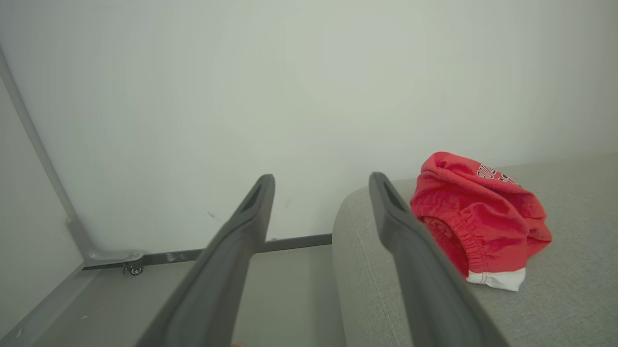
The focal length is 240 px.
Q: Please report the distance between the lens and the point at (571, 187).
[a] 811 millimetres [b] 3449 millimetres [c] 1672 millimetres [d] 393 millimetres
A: d
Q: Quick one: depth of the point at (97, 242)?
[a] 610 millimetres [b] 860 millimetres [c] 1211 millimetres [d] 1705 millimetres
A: b
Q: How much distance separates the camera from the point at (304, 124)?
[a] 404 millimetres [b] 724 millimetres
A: b
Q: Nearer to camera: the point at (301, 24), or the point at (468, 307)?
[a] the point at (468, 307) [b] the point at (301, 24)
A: a
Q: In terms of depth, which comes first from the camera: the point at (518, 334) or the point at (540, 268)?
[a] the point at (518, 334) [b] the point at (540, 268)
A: a
